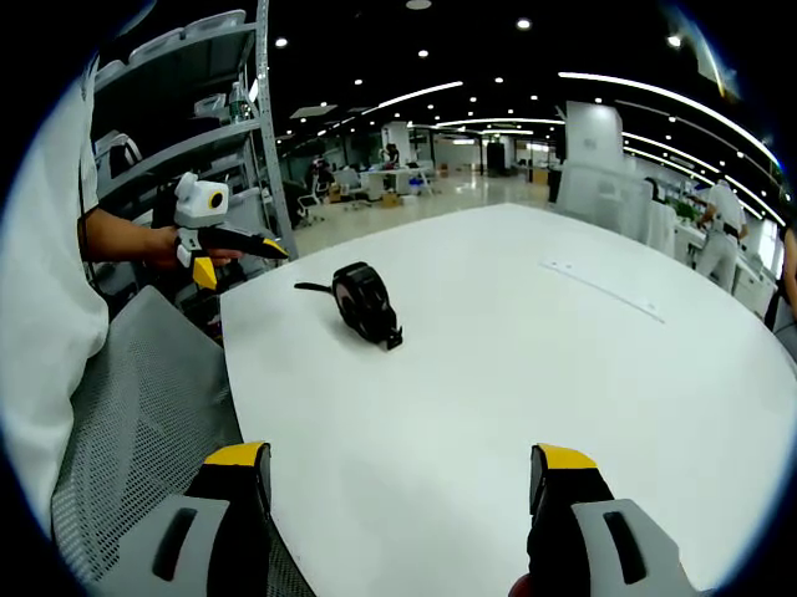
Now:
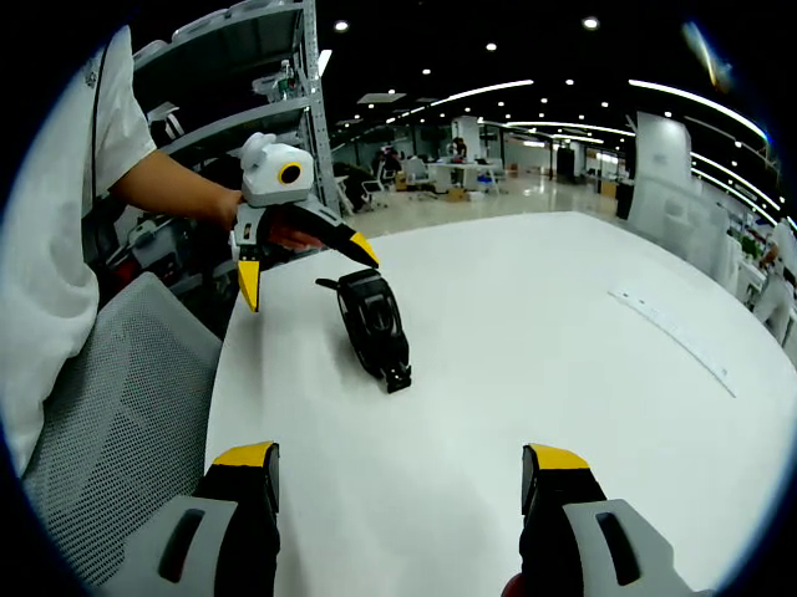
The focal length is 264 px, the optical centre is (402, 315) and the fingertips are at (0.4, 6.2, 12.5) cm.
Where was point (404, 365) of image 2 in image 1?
[395, 328]
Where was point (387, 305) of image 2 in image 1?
[379, 284]
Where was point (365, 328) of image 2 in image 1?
[365, 304]
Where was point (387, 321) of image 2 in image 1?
[382, 296]
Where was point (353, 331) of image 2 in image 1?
[352, 311]
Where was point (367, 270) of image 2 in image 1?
[355, 264]
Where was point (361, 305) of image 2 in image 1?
[361, 286]
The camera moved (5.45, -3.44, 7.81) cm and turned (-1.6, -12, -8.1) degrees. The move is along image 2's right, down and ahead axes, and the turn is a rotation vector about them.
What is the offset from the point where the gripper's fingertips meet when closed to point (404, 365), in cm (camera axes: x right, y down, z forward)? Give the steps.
Same point in image 1: (395, 328)
Lens distortion: small
With the camera's turn undone = (395, 328) rotated by (1.6, 12, 8.1) degrees = (449, 324)
Disparity in x = 449 - 404 = 45 px
Pixels from centre = 449 - 402 = 47 px
Depth = (focal length · move right - pixels from centre · move ahead) / disparity = (264 · 5.45 - 47 · 7.81) / 45 = (1438.8 - 367.07) / 45 = 1071.73 / 45 = 23.8 cm
Right of the camera = (x - centre x) · depth / focal length = (404 - 402) · 23.8 / 264 = 0.2 cm
Down from the camera = (y - centre y) · depth / focal length = (365 - 315) · 23.8 / 264 = 4.5 cm
From the fingertips = (right, down, depth) - fingertips = (0.2, 4.5, 23.8) - (0.4, 6.2, 12.5) = (-0.2, -1.7, 11.3) cm
Between the fingers? no
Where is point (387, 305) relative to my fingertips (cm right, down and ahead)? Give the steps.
Same point in image 1: (379, 284)
Lens distortion: small
With the camera's turn undone = (379, 284) rotated by (1.6, 12, 8.1) degrees = (440, 277)
Disparity in x = 440 - 387 = 53 px
Pixels from centre = 440 - 402 = 38 px
Depth = (focal length · move right - pixels from centre · move ahead) / disparity = (264 · 5.45 - 38 · 7.81) / 53 = (1438.8 - 296.78) / 53 = 1142.02 / 53 = 21.5 cm
Right of the camera = (x - centre x) · depth / focal length = (387 - 402) · 21.5 / 264 = -1.2 cm
Down from the camera = (y - centre y) · depth / focal length = (305 - 315) · 21.5 / 264 = -0.8 cm
From the fingertips = (right, down, depth) - fingertips = (-1.2, -0.8, 21.5) - (0.4, 6.2, 12.5) = (-1.6, -7.0, 9.0) cm
Between the fingers? no
